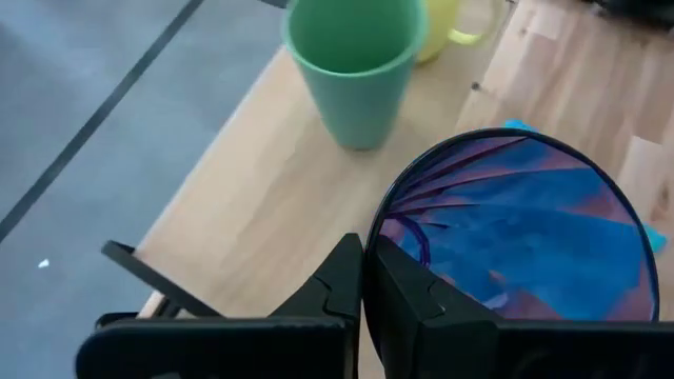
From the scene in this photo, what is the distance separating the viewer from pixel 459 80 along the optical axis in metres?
0.327

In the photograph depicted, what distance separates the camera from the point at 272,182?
309 mm

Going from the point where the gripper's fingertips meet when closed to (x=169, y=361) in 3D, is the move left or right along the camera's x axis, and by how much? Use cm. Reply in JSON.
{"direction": "left", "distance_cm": 2.8}

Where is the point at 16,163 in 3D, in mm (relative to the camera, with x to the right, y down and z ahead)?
(-1372, -122, 1434)

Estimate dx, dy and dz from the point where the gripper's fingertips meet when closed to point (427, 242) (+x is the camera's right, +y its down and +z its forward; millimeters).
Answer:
(24, 1, 24)

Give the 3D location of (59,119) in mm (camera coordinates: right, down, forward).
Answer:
(-1239, -323, 1493)

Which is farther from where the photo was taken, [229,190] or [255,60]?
[255,60]

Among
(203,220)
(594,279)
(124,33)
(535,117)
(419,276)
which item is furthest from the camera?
(124,33)

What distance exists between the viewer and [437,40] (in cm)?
30.9

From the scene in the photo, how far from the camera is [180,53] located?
5.093 ft

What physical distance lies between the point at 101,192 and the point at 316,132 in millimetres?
1389

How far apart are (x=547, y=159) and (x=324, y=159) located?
0.671 ft

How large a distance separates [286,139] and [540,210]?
0.773ft

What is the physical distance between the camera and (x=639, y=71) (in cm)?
47.2

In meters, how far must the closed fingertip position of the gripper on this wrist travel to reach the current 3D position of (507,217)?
0.063

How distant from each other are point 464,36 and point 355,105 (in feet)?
0.524

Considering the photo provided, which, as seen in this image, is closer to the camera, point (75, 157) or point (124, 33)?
point (75, 157)

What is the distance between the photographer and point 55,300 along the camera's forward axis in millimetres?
1223

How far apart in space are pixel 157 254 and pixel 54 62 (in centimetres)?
190.8

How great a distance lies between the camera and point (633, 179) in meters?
0.422

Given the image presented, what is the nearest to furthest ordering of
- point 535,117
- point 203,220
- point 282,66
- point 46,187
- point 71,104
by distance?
point 203,220, point 282,66, point 535,117, point 46,187, point 71,104

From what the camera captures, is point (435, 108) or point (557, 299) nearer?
point (557, 299)

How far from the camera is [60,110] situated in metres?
1.511

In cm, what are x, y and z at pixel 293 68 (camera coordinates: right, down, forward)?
(-4.8, -12.8, 35.2)

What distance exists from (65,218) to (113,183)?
0.720ft

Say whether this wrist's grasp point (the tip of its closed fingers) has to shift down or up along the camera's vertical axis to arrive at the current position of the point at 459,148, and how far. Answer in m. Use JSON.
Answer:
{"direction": "up", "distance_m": 0.035}

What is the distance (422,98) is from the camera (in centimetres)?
32.4
